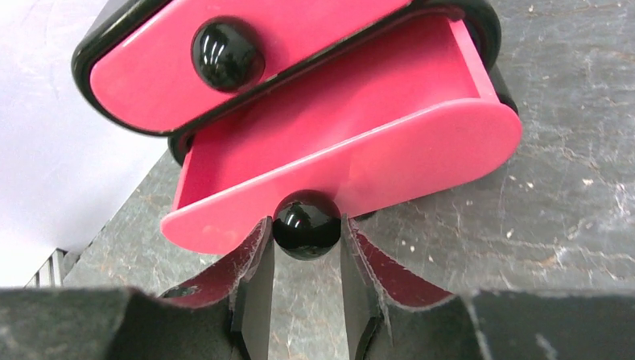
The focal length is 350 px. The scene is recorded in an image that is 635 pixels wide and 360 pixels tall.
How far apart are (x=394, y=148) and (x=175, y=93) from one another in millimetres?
114

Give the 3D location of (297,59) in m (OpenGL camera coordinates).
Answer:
(-0.009, 0.054, -0.157)

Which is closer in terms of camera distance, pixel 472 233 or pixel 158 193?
pixel 472 233

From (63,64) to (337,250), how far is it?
451mm

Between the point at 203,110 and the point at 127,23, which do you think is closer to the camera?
the point at 127,23

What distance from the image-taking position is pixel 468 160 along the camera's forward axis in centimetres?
13.7

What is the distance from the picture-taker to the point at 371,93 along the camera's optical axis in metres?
0.192

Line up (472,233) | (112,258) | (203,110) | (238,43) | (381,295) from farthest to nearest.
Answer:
(112,258), (472,233), (203,110), (238,43), (381,295)

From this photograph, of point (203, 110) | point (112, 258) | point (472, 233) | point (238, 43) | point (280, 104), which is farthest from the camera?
point (112, 258)

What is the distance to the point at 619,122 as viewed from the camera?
0.637ft

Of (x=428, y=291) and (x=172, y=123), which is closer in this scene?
(x=428, y=291)

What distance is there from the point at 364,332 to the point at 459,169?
93mm

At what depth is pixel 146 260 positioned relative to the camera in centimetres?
38.0

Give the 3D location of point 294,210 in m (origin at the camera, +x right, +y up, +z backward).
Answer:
(-0.010, -0.013, -0.143)

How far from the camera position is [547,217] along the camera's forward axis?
0.189 meters

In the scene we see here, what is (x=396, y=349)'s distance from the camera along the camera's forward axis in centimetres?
5.6

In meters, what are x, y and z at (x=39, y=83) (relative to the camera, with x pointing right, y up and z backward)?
(-0.360, 0.125, -0.444)

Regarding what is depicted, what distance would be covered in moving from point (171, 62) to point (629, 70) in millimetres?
254

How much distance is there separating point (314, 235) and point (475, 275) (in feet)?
0.354

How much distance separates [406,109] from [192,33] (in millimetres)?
104

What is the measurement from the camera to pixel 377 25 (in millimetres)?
145

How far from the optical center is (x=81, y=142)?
49.9 centimetres

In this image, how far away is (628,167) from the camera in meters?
0.181
